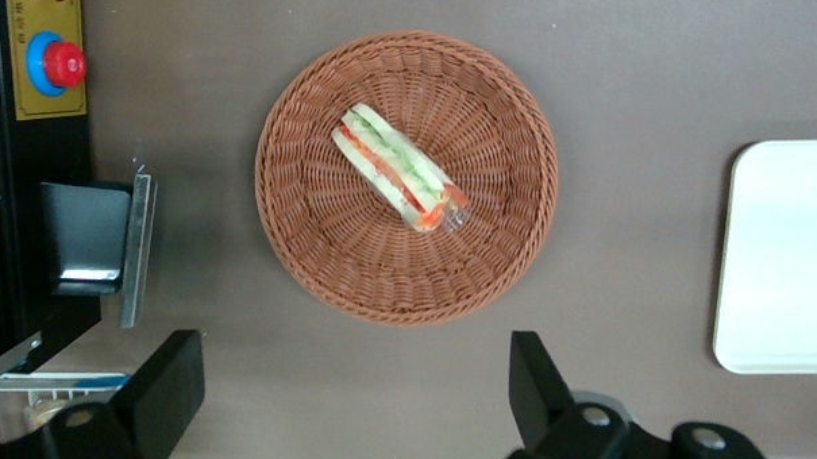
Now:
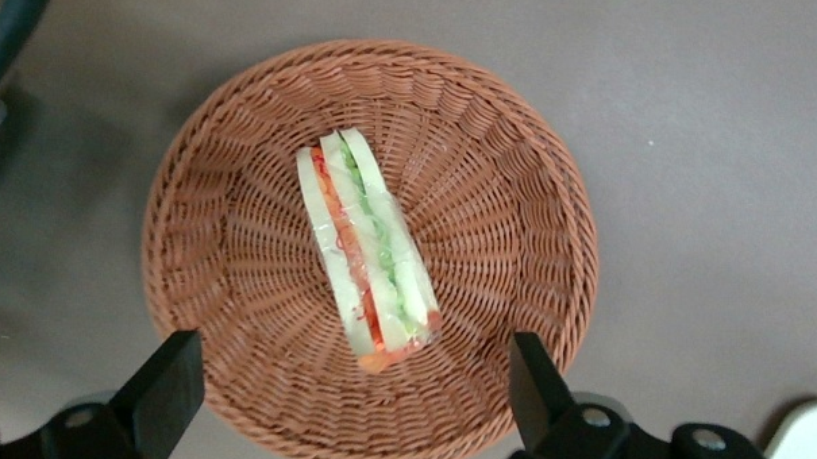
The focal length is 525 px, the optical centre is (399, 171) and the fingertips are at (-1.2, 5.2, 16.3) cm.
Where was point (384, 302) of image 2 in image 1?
[415, 188]
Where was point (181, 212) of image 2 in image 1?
[279, 201]
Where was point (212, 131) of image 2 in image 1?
[276, 142]
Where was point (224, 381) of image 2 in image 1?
[351, 294]
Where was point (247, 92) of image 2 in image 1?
[286, 109]
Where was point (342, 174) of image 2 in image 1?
[363, 132]
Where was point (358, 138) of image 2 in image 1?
[364, 107]
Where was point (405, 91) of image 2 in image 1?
[379, 65]
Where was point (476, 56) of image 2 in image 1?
[413, 22]
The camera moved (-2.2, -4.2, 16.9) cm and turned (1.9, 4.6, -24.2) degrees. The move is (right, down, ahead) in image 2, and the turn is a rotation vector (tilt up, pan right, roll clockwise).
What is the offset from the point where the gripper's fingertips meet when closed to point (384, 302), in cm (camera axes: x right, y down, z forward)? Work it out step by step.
Match in image 1: (415, 188)
Lens distortion: small
Corrected for the turn = (415, 188) rotated by (-1.9, -4.6, 24.2) degrees = (362, 201)
Disparity in y = 201 - 302 = -101 px
Pixels from centre = 201 - 171 = 30 px
Depth = (focal length · move down - pixels from centre · move ahead) / disparity = (525 · (-4.2) - 30 · 16.9) / (-101) = (-2205 - 507) / (-101) = -2712 / (-101) = 26.9 cm
Right of the camera = (x - centre x) · depth / focal length = (384 - 399) · 26.9 / 525 = -0.8 cm
Down from the camera = (y - centre y) · depth / focal length = (302 - 171) · 26.9 / 525 = 6.7 cm
Offset = (right, down, depth) - fingertips = (-0.8, 6.7, 26.9) - (-1.2, 5.2, 16.3) = (0.4, 1.5, 10.6) cm
Is that point where the fingertips would close? no
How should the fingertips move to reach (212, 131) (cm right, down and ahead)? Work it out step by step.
Match in image 1: (276, 142)
Lens distortion: small
Corrected for the turn = (276, 142) rotated by (-1.9, -4.6, 24.2) degrees = (252, 101)
Disparity in x = 252 - 212 = 40 px
Pixels from centre = 252 - 399 = -147 px
Depth = (focal length · move right - pixels from centre · move ahead) / disparity = (525 · (-2.2) - (-147) · 16.9) / 40 = (-1155 - (-2484.3)) / 40 = 1329.3 / 40 = 33.2 cm
Right of the camera = (x - centre x) · depth / focal length = (212 - 399) · 33.2 / 525 = -11.8 cm
Down from the camera = (y - centre y) · depth / focal length = (131 - 171) · 33.2 / 525 = -2.5 cm
Offset = (right, down, depth) - fingertips = (-11.8, -2.5, 33.2) - (-1.2, 5.2, 16.3) = (-10.6, -7.7, 16.9) cm
Is that point where the fingertips would close? no
